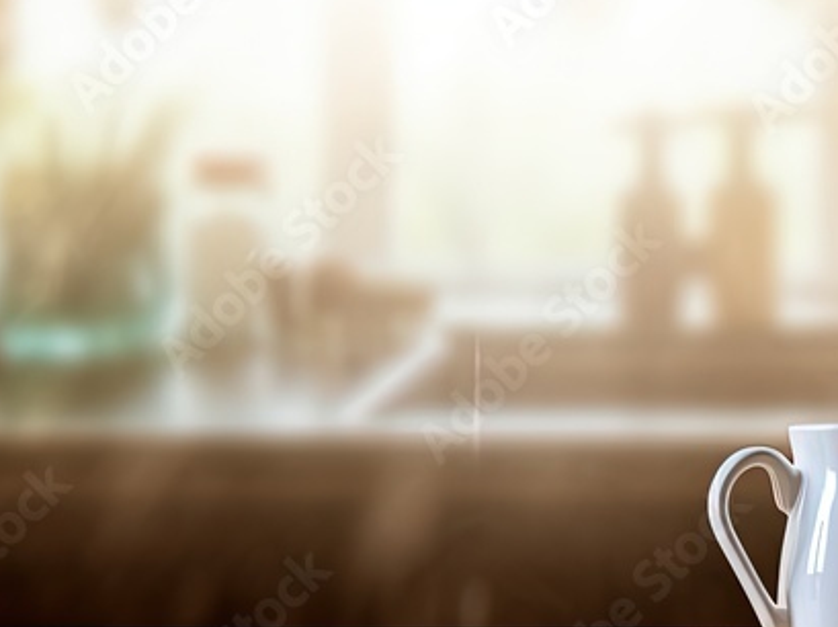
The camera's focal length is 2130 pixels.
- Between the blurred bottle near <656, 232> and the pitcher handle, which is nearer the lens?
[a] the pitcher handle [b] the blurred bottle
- a
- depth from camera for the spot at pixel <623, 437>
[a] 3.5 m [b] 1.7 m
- b
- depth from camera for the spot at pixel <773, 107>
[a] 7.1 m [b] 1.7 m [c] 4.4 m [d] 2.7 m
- b
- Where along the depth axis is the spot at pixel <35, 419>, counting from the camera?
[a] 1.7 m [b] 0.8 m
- a
